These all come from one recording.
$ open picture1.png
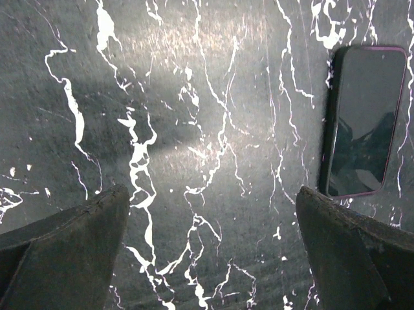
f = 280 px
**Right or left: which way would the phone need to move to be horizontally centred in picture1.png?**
left

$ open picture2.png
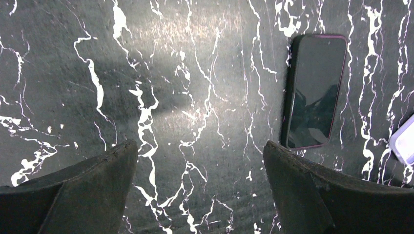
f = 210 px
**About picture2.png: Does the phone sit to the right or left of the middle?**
right

